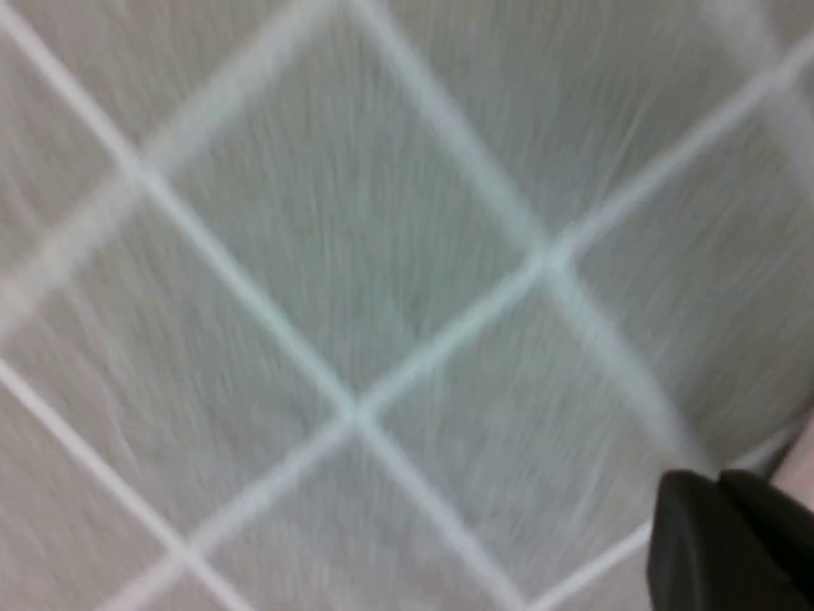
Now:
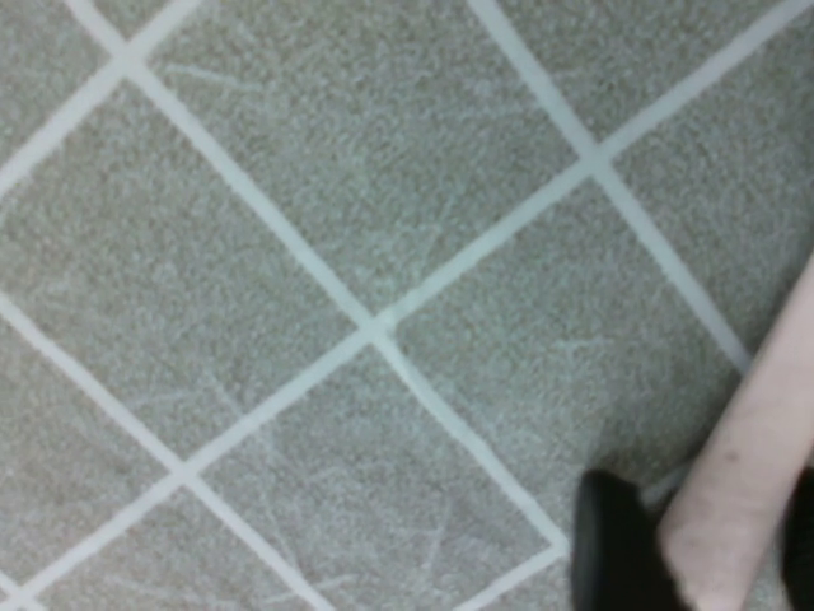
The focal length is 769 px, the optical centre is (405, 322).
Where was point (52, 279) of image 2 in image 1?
[249, 216]
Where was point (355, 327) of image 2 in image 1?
[525, 260]
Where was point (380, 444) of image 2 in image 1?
[542, 375]
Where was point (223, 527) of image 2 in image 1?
[387, 461]
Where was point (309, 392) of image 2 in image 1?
[478, 325]
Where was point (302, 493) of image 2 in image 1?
[464, 425]
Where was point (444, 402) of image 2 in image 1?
[605, 332]
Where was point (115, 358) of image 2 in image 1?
[300, 293]
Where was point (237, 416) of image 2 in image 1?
[409, 349]
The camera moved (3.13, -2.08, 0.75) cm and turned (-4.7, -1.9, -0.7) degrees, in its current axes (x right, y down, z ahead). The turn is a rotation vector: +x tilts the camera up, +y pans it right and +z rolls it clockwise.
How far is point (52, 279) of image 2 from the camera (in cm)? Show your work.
Match in image 1: (249, 216)
Lens distortion: small
With the camera's turn undone = (249, 216) rotated by (4.7, 1.9, 0.7) degrees = (275, 150)
Parallax in x = 275 − 52 = 223 px
Pixels from centre = 275 − 405 = -130 px
Depth = (focal length × move right − pixels from centre × move ahead) / parallax = (769 × 3.13 − (-130) × 0.75) / 223 = (2406.97 − (-97.5)) / 223 = 2504.47 / 223 = 11.2 cm
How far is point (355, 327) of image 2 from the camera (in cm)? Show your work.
Match in image 1: (525, 260)
Lens distortion: small
With the camera's turn undone = (525, 260) rotated by (4.7, 1.9, 0.7) degrees = (554, 197)
Parallax in x = 554 − 355 = 199 px
Pixels from centre = 554 − 405 = 149 px
Depth = (focal length × move right − pixels from centre × move ahead) / parallax = (769 × 3.13 − 149 × 0.75) / 199 = (2406.97 − 111.75) / 199 = 2295.22 / 199 = 11.5 cm
